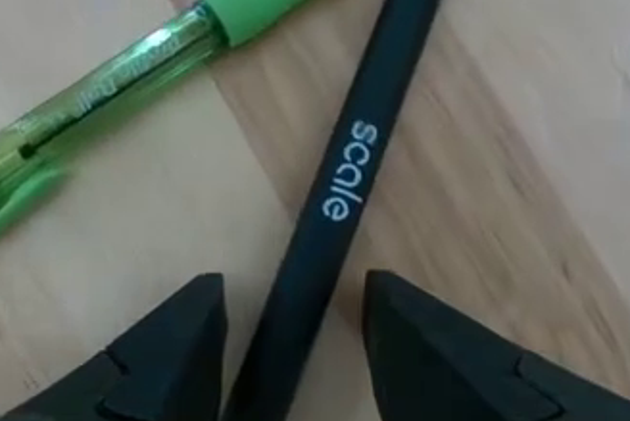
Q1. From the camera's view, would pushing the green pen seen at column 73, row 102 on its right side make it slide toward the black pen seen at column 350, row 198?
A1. No.

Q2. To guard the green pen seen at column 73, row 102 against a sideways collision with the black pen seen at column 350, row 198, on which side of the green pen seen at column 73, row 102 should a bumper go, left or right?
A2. Right.

